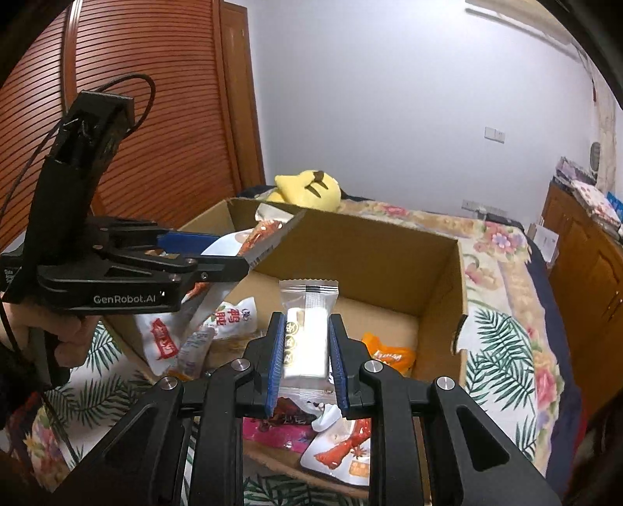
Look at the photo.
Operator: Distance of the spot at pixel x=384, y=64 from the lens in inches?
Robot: 48.7 inches.
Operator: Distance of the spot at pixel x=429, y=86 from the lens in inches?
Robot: 47.4 inches.
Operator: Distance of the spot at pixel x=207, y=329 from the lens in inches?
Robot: 10.9 inches.
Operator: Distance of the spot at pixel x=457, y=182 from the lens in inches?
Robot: 60.2 inches.
